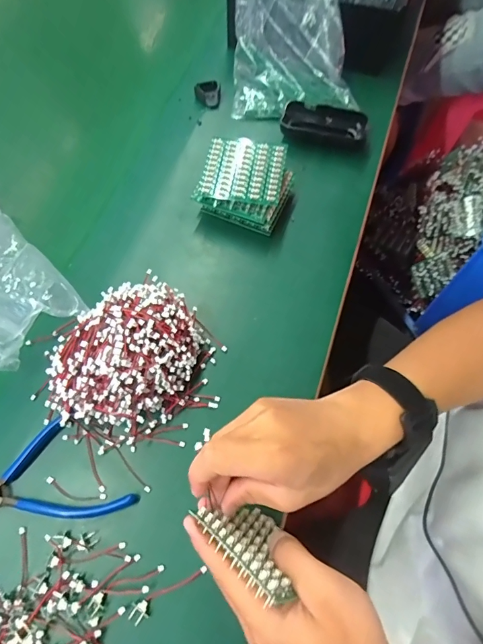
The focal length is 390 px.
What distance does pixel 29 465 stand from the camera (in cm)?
36.1

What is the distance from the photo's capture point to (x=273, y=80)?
53.4cm

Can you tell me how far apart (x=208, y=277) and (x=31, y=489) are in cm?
26.3

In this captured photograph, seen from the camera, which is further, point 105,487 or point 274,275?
point 274,275

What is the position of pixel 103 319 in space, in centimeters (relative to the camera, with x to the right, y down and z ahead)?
(-12.4, -0.2, 35.6)

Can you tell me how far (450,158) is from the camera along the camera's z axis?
99.3cm

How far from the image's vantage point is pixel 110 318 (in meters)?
0.354

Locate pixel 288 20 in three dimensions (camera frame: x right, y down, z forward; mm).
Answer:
(62, -395, 516)

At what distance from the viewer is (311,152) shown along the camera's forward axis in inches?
20.34

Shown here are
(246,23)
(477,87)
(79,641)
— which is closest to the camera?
(79,641)

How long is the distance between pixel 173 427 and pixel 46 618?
0.172m

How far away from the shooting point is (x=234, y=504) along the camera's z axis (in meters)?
0.283

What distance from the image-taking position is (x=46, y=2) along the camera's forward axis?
744 mm

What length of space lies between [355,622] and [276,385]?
0.205 meters

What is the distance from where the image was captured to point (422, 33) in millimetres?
893

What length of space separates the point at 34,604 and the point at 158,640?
0.103 meters

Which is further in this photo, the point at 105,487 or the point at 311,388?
the point at 311,388

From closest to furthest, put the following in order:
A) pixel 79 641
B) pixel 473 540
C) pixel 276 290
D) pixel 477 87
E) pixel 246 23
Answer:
pixel 79 641
pixel 473 540
pixel 276 290
pixel 246 23
pixel 477 87

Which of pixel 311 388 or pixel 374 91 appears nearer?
pixel 311 388

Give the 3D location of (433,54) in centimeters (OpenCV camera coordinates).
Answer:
(45.8, -64.0, 94.3)

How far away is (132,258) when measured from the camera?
48.8 cm

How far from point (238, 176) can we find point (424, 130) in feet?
4.161

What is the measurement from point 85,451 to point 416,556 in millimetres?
355
